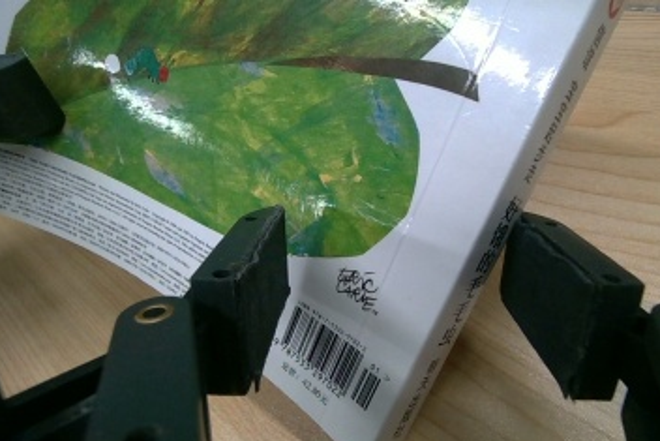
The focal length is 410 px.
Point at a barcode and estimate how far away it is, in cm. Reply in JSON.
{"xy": [325, 351], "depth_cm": 9.5}
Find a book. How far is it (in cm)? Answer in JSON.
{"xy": [368, 113], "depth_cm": 8.8}
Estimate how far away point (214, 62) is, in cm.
10.4
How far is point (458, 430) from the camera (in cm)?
11.0
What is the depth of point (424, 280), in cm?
8.3
